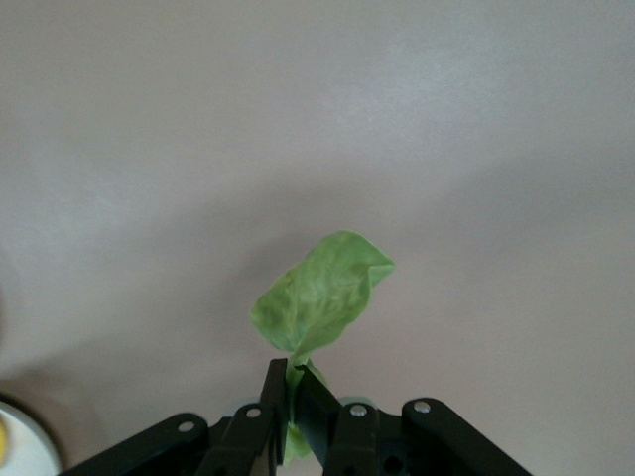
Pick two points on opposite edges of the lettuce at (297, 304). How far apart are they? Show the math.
Physical span: about 4.0 cm
Endpoints: (271, 288), (341, 332)
Span in the image = sqrt((341 - 271)^2 + (332 - 288)^2) = 83 px
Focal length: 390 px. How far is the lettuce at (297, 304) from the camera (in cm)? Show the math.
Distance = focal length * physical span / span in the image = 390 * 4.0 / 83 = 18.8 cm
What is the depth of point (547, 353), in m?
0.380
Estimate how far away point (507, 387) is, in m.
0.392
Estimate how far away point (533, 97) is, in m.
0.326
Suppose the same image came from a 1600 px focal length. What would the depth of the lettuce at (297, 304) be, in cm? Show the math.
Distance = focal length * physical span / span in the image = 1600 * 4.0 / 83 = 77.1 cm
